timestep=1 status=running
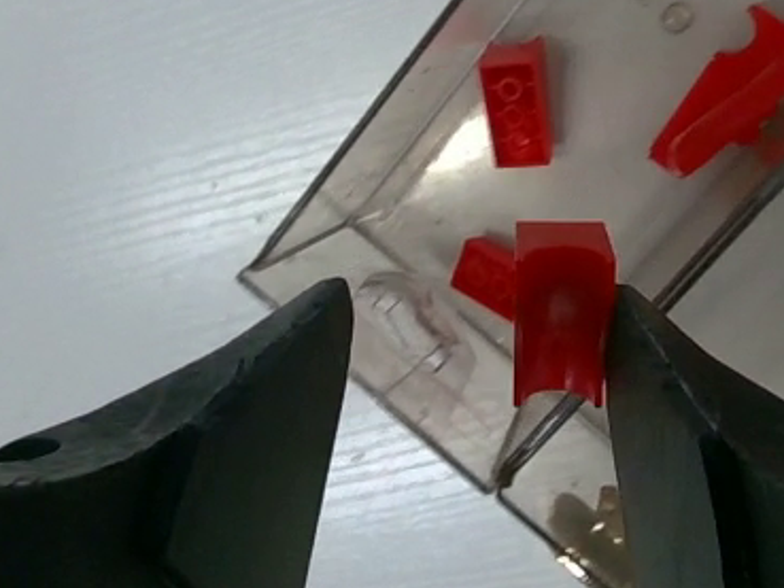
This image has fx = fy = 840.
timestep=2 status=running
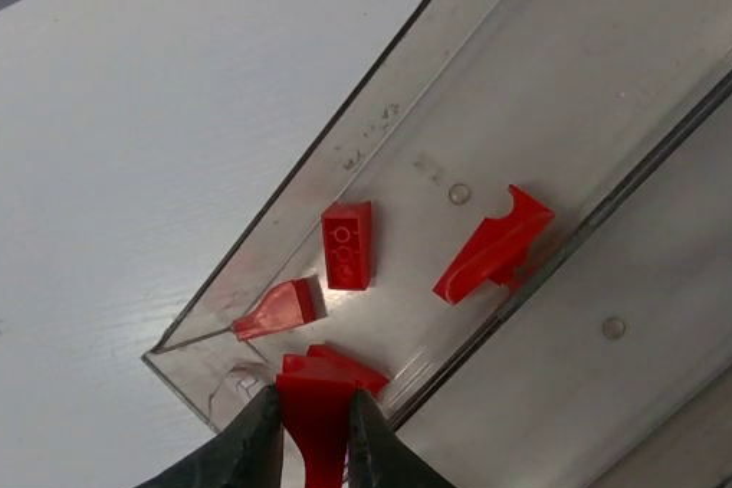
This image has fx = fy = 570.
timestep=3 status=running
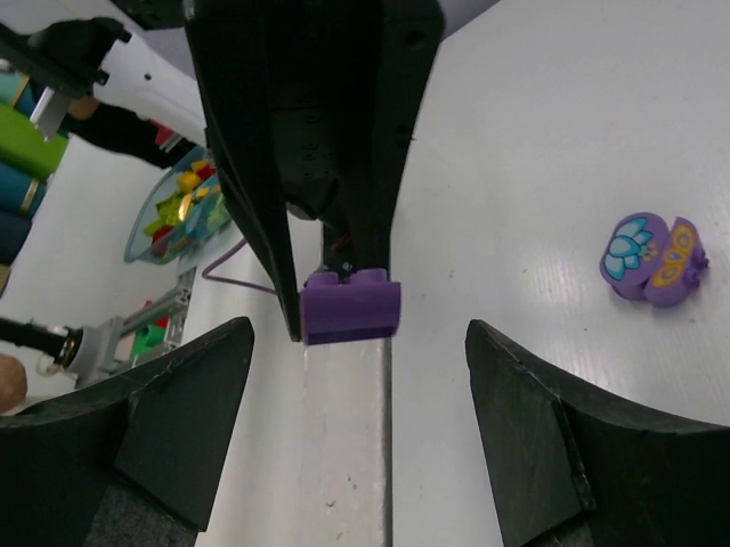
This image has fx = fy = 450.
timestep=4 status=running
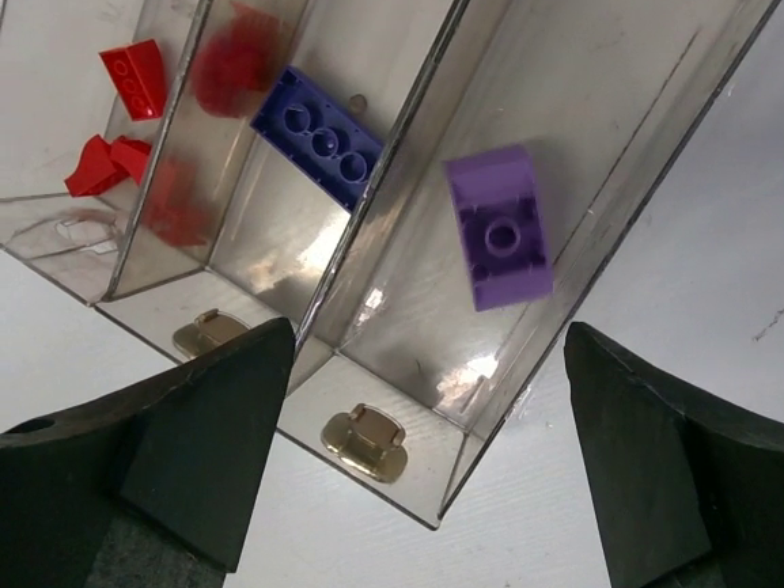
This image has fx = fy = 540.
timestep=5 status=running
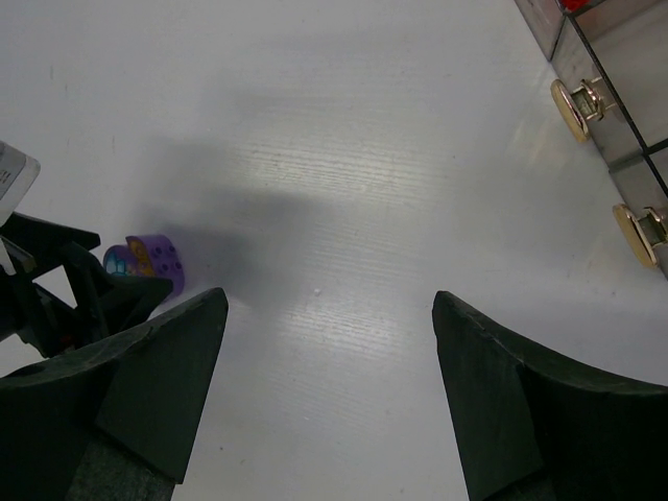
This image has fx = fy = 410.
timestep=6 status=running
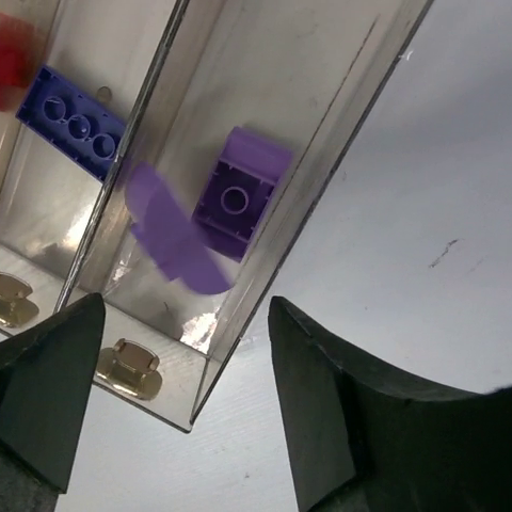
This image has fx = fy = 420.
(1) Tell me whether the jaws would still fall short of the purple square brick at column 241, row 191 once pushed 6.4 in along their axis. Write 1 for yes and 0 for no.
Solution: 0
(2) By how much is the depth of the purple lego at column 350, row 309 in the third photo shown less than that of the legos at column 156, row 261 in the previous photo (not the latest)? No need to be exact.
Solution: 8 in
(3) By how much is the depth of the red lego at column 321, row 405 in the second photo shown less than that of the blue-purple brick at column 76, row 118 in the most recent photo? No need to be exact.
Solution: 3 in
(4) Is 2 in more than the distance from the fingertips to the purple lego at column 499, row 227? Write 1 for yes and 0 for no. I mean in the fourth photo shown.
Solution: 0
